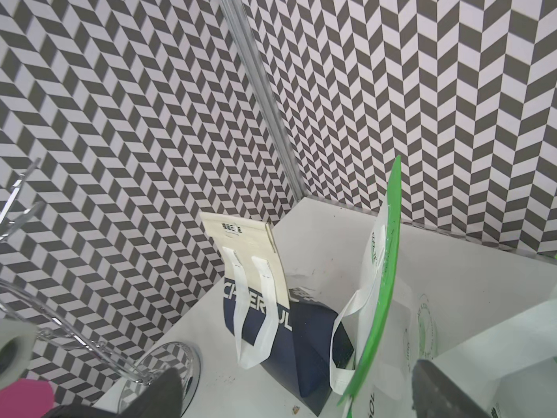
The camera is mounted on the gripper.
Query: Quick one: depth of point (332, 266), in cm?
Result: 51.0cm.
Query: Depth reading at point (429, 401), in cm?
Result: I'd estimate 7.8cm.
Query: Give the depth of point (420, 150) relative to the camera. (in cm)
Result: Close to 44.0cm.
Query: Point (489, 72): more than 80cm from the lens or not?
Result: no
